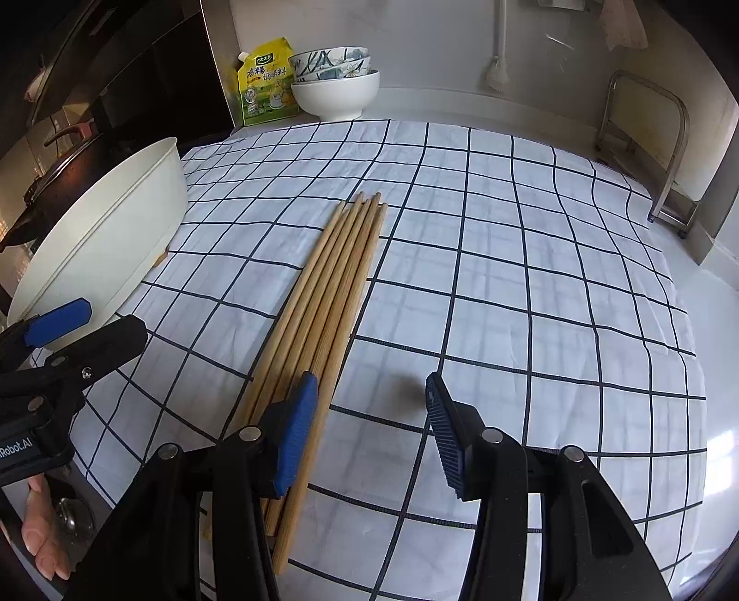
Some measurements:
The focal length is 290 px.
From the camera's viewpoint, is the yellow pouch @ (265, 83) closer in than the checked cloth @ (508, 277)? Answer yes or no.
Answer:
No.
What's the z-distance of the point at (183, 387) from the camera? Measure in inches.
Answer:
~5.3 in.
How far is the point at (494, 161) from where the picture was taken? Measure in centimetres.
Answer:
~23.9 cm.
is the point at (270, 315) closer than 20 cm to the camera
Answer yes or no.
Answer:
Yes.
